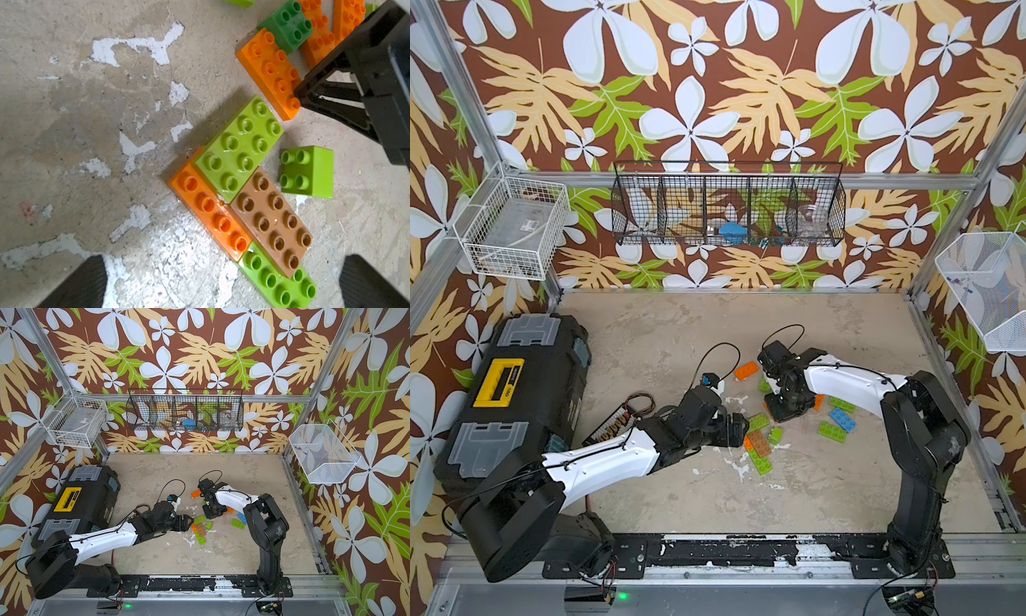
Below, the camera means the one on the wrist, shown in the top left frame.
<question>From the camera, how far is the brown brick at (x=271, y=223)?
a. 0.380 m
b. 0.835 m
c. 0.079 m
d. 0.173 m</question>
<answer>d.</answer>
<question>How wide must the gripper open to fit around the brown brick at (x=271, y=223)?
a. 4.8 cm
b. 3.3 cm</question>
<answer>b.</answer>
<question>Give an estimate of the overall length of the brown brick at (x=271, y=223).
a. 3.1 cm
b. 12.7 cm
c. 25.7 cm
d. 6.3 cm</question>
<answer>d.</answer>
